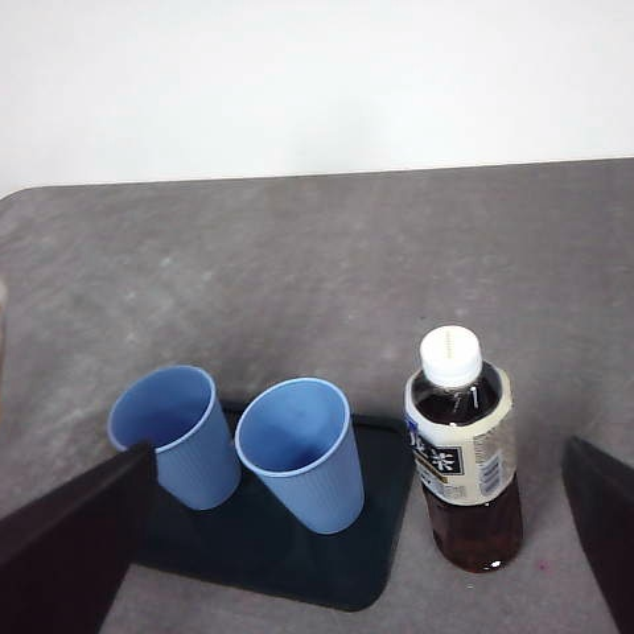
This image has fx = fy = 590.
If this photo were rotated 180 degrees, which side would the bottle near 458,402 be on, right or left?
Left
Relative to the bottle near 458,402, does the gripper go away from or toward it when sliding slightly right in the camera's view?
Toward
